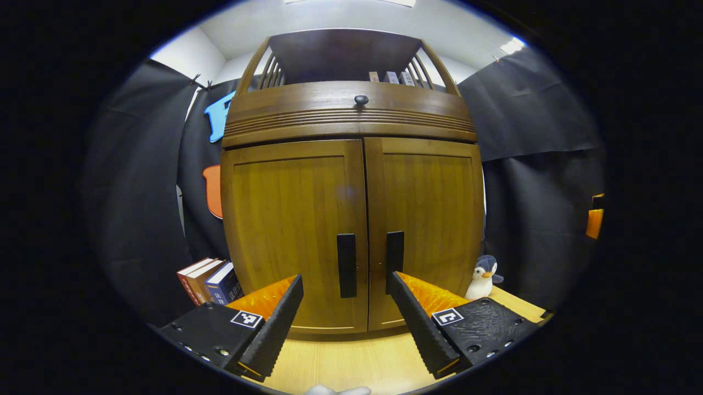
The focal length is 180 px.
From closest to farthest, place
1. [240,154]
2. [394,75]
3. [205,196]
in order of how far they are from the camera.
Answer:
[240,154] → [394,75] → [205,196]

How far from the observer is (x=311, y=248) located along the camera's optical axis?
29.0cm

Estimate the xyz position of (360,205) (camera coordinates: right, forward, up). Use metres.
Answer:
(0.021, 0.293, -0.010)

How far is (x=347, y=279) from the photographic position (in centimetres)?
28.9

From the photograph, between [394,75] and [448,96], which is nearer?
[448,96]

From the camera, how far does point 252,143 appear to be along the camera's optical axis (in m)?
0.268

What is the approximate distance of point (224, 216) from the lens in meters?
0.267

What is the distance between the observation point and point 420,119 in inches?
11.60

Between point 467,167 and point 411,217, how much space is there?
0.182 m

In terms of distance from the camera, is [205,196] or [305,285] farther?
[205,196]

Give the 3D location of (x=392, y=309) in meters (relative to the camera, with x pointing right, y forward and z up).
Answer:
(0.103, 0.320, -0.284)

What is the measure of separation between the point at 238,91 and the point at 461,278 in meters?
0.728

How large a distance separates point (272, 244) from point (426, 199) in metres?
0.293

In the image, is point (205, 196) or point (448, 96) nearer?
point (448, 96)

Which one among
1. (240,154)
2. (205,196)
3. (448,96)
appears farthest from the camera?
(205,196)

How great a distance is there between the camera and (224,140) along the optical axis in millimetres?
256

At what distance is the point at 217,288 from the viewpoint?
0.871 feet

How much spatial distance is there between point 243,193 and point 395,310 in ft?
1.385

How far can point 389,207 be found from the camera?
0.296 meters

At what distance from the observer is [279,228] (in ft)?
0.926

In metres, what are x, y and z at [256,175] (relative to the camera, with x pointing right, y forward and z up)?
(-0.158, 0.272, 0.048)

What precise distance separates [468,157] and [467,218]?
148 millimetres

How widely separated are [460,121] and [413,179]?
21.2 cm
